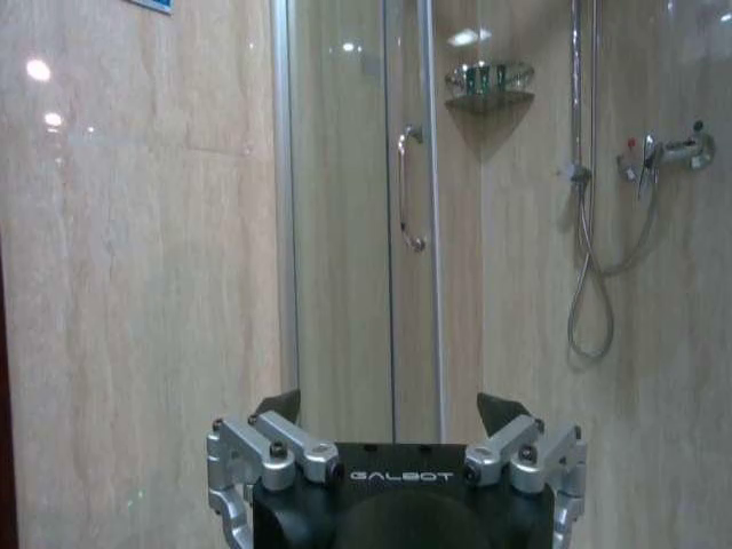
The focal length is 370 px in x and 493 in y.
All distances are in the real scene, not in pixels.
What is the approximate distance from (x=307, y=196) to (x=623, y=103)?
91.6 cm

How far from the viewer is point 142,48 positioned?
745 mm

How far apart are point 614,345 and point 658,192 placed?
0.339m

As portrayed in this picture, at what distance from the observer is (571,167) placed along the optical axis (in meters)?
1.085

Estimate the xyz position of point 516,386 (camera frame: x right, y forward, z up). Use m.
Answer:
(0.515, 1.312, -0.280)

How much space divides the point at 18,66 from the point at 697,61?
1454 millimetres

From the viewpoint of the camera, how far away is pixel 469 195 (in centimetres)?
137.2

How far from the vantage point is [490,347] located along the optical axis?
1.388 m

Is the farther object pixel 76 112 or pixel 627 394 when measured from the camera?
pixel 627 394

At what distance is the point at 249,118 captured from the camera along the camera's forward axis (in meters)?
0.877

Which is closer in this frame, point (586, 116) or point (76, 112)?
point (76, 112)

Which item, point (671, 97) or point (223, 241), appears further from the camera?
point (671, 97)

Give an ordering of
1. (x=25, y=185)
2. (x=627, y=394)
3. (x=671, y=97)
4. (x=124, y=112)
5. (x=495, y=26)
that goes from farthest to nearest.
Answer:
(x=495, y=26) > (x=627, y=394) > (x=671, y=97) > (x=124, y=112) > (x=25, y=185)

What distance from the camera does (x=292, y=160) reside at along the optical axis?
2.972 feet

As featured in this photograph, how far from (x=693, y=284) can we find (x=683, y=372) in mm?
174

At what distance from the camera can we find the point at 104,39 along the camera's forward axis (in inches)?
27.83

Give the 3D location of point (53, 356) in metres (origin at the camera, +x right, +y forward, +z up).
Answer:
(-0.568, 0.669, -0.103)

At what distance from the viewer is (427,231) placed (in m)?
0.614

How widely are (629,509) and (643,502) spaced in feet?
0.135

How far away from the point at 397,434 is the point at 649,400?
2.690ft

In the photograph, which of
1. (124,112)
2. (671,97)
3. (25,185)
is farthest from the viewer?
(671,97)

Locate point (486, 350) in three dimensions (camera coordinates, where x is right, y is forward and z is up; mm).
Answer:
(437, 1400, -199)

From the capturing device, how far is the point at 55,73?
2.186 ft
